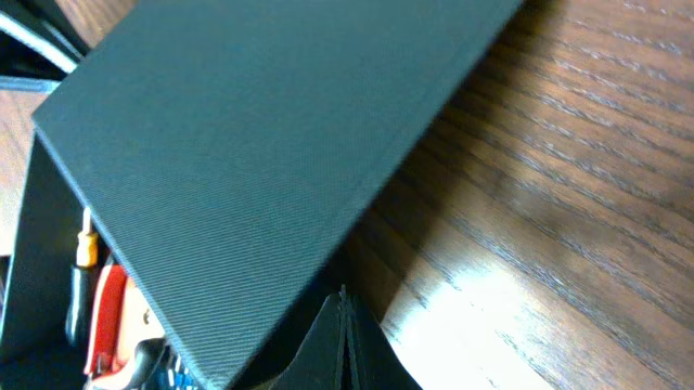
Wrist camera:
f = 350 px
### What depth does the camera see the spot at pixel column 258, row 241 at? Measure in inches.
It's about 4.0 in away.

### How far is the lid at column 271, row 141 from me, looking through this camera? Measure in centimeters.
11.4 cm or so.

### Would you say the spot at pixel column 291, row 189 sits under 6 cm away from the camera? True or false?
false

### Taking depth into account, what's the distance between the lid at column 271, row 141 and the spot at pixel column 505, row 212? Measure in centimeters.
Straight line: 8.5 cm.

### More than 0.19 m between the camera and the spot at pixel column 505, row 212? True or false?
false

